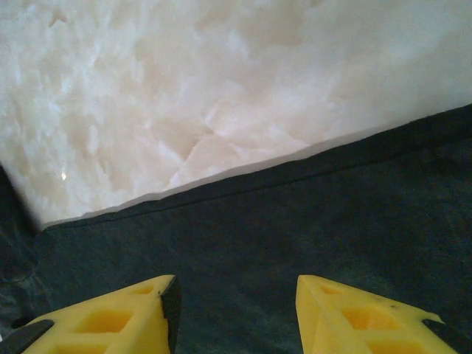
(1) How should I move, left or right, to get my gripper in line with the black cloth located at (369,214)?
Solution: right
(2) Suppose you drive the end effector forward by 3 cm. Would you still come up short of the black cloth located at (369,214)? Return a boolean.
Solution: true
